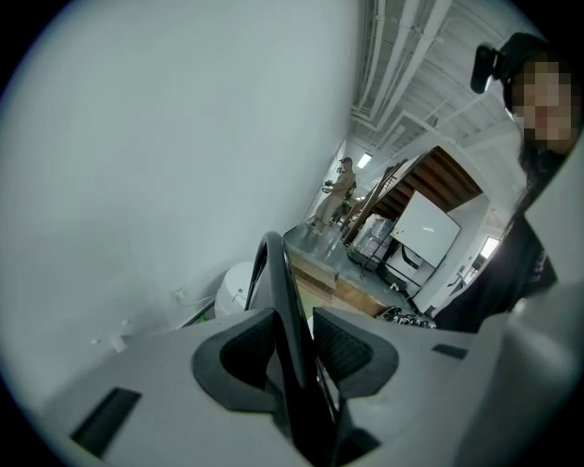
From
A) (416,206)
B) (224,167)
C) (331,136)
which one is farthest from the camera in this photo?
(416,206)

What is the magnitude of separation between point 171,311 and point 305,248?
76.23 inches

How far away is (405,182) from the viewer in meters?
2.27

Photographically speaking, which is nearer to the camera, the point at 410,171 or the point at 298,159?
the point at 298,159

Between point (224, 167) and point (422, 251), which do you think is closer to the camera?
point (224, 167)

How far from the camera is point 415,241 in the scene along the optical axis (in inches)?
78.08

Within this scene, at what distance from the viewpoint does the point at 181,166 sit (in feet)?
1.12

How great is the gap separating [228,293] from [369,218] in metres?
3.13

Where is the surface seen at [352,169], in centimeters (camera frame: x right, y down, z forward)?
(137.3, -147.4, 294.3)

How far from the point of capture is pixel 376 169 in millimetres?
3894

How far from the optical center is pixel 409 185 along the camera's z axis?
7.378 feet

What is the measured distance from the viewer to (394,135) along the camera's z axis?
1772 mm

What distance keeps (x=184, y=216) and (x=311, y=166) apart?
1.48 m

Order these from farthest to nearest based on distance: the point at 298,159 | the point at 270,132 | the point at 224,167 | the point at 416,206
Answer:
1. the point at 416,206
2. the point at 298,159
3. the point at 270,132
4. the point at 224,167

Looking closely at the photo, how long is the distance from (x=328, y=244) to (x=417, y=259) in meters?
1.91

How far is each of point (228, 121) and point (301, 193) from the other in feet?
5.01

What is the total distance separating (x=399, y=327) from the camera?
0.06 metres

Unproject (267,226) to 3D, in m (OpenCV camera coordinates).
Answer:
(-0.235, -0.067, 1.325)

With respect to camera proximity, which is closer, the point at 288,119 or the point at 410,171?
the point at 288,119

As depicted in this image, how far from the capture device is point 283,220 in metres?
1.73

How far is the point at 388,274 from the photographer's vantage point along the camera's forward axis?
2518mm

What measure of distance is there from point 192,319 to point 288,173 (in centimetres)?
132.2

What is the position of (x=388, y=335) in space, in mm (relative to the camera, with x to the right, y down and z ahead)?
(54, 57, 60)
